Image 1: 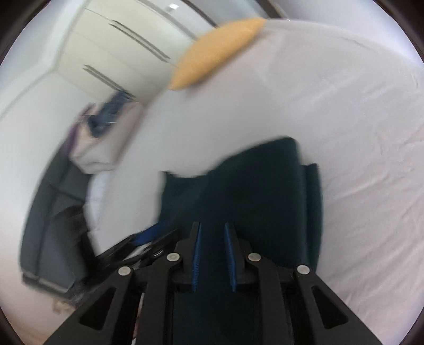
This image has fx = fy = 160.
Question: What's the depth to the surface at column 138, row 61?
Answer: Roughly 56.8 inches from the viewpoint.

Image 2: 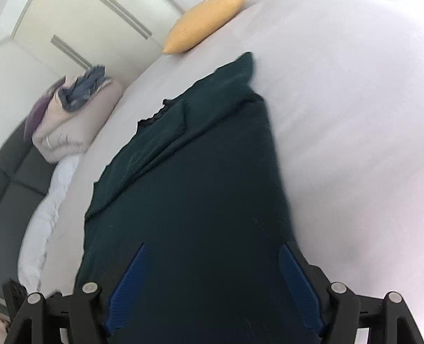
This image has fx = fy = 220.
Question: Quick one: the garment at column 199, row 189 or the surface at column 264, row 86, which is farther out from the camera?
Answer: It would be the surface at column 264, row 86.

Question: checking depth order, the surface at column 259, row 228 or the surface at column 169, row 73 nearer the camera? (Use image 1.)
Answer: Closer: the surface at column 259, row 228

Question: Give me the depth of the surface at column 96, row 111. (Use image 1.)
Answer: It's about 36.0 inches away.

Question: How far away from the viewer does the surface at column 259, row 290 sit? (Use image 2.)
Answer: Approximately 5.2 inches.

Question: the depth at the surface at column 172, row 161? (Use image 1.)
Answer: Somewhere near 14.8 inches.

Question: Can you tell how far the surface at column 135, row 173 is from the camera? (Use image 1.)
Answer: Its depth is about 22.8 inches.

